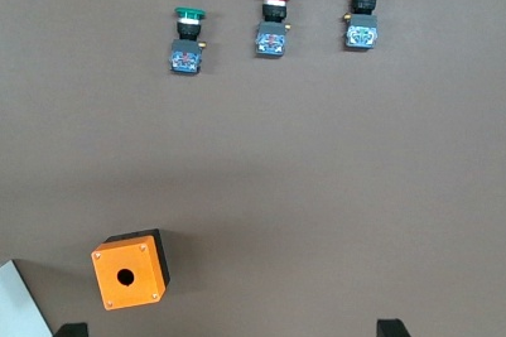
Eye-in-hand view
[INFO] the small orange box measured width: 87 mm
